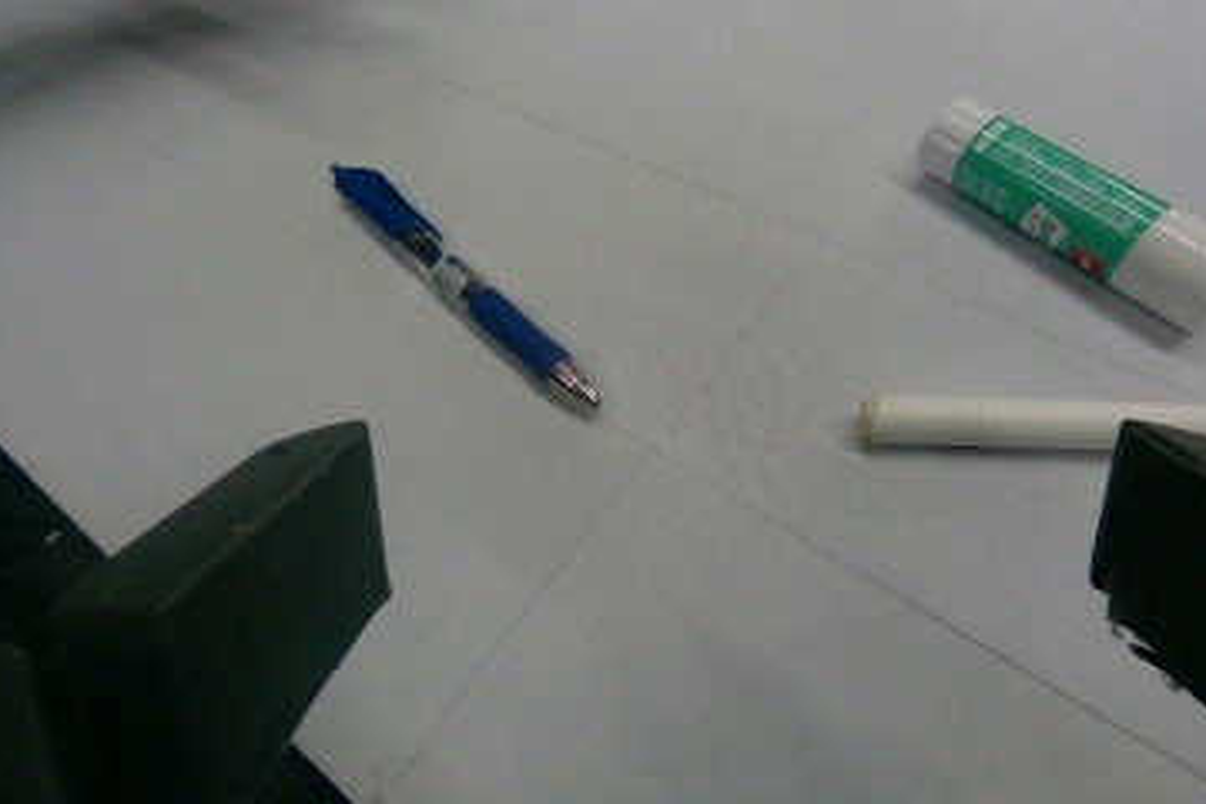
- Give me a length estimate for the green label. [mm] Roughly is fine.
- Measured along its longest side, the green label is about 55 millimeters.
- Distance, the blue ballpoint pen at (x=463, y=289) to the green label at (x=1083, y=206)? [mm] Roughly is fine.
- The real-world distance between the blue ballpoint pen and the green label is approximately 185 millimeters.
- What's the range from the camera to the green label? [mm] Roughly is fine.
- The scene depth at the green label is 206 millimeters.
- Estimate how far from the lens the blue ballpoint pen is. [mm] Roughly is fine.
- From the look of it, the blue ballpoint pen is 227 millimeters from the camera.
